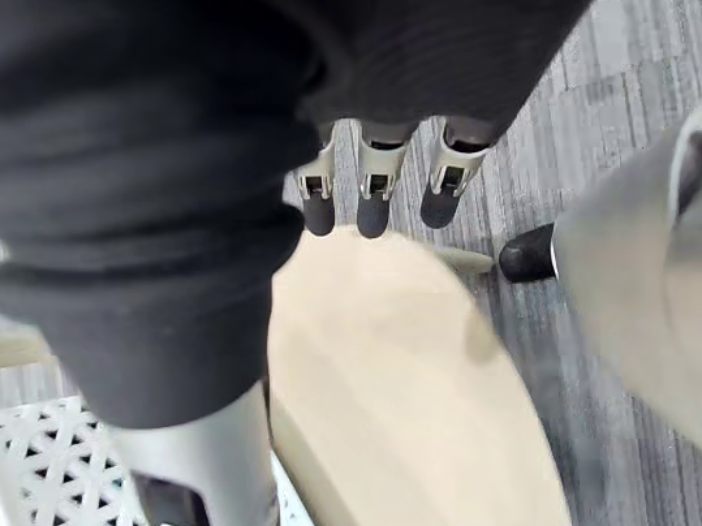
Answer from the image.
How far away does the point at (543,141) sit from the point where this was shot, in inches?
21.4 in from the camera.
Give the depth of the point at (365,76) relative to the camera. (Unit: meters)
The point at (365,76) sits about 0.063 m away.
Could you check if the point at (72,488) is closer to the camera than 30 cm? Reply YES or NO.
YES.
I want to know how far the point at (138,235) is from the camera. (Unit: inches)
1.9 in or so.
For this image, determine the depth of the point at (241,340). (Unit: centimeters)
The camera is 6.3 cm from the point at (241,340).
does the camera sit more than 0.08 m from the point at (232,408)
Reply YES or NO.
NO.
